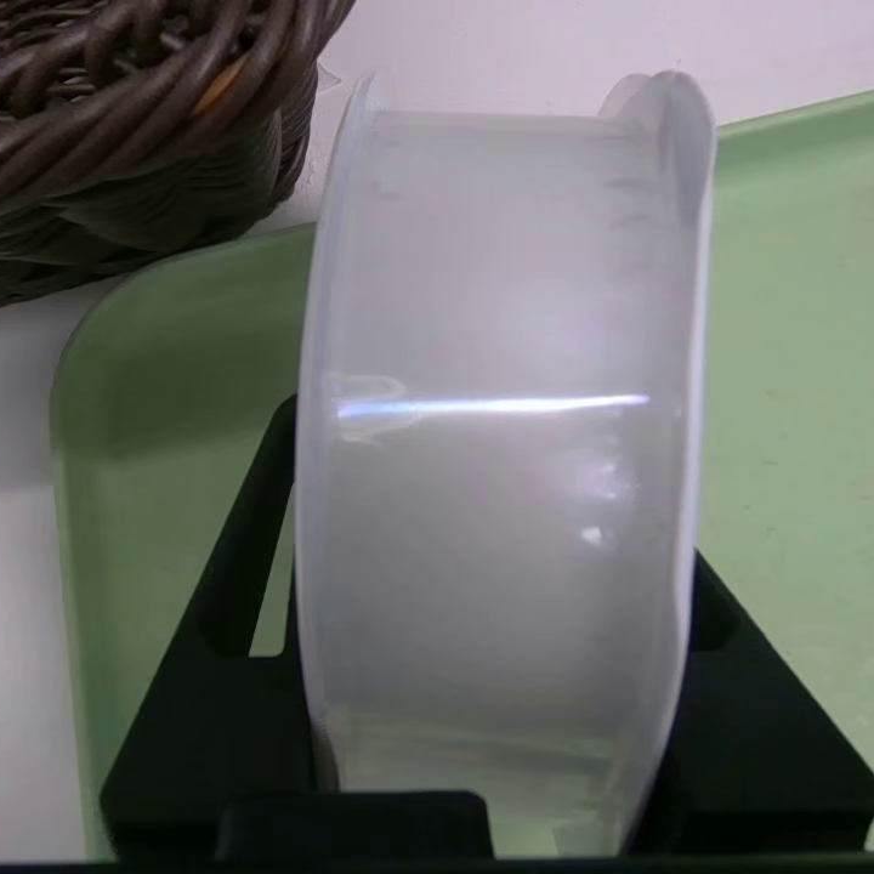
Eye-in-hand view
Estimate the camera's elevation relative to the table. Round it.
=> 17 centimeters
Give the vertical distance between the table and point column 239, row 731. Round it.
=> 10 centimeters
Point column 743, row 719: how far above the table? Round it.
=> 9 centimeters
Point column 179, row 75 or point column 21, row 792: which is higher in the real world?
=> Point column 179, row 75
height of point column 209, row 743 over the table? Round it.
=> 10 centimeters
